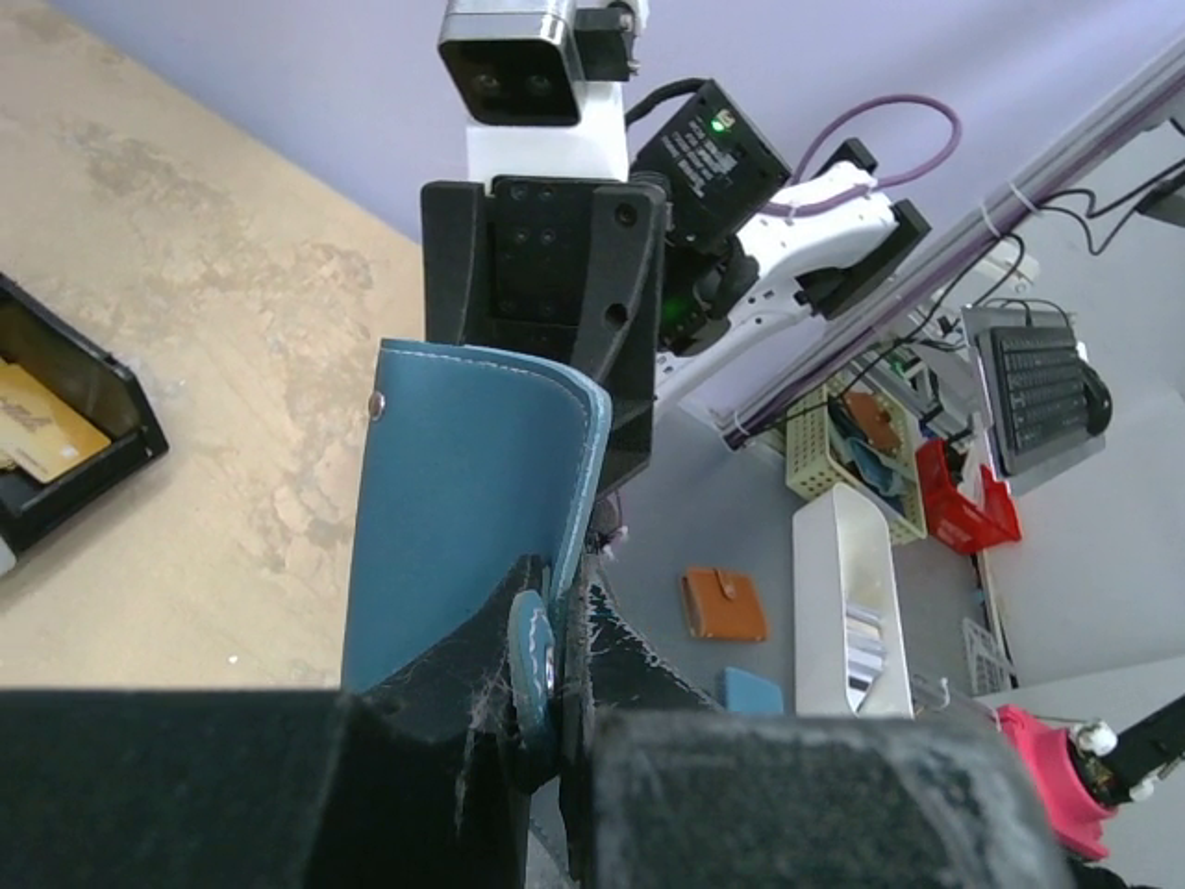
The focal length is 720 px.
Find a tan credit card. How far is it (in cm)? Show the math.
Location: (47, 436)
Opposite edges: (11, 459), (59, 399)
Size in the image = sqrt((59 - 11)^2 + (459 - 399)^2) = 77 px
Real size: about 5.3 cm
Depth = focal length * real size / size in the image = 720 * 5.3 / 77 = 49.6 cm
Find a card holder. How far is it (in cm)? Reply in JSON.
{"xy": [723, 602], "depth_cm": 79.3}
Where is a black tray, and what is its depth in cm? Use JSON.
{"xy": [39, 341], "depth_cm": 49.3}
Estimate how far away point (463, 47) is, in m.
0.225
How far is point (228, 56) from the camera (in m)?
0.779
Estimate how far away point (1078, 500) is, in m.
2.789
